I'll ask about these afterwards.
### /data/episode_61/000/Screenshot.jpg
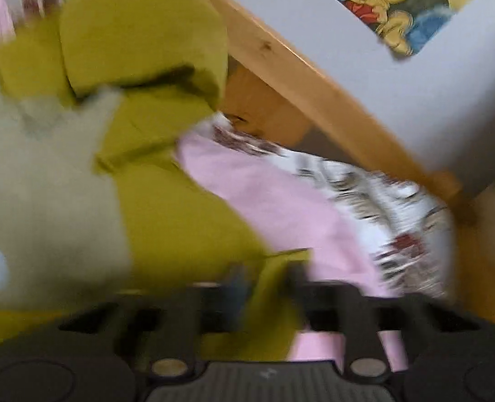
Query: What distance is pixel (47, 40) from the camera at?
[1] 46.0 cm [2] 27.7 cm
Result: [2]
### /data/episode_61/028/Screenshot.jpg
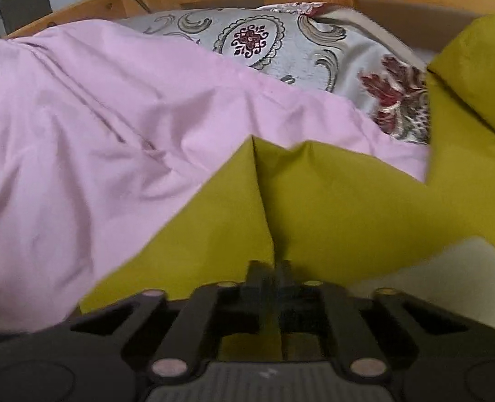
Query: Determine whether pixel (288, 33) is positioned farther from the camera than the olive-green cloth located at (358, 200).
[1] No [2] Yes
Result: [2]
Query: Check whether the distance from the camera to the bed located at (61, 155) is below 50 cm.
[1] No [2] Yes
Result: [2]
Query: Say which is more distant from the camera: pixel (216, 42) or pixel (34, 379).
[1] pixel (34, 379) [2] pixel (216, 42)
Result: [2]
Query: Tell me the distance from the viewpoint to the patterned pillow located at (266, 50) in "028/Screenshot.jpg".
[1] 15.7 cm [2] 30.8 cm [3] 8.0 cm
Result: [2]
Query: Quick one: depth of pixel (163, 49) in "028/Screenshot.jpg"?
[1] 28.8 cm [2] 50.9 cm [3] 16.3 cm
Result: [1]
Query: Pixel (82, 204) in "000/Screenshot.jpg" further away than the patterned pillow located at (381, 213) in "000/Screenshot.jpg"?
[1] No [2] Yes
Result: [1]
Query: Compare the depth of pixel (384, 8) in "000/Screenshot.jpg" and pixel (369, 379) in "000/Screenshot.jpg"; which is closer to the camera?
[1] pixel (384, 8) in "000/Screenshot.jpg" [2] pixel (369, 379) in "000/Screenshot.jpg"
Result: [2]
